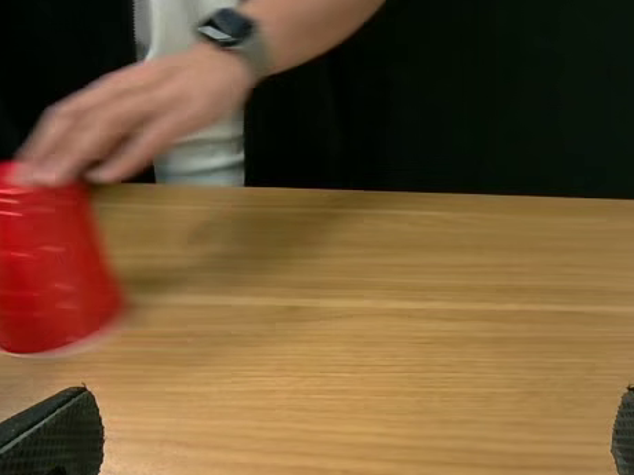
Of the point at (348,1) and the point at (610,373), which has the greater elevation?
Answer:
point at (348,1)
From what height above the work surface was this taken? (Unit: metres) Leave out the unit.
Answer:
0.253
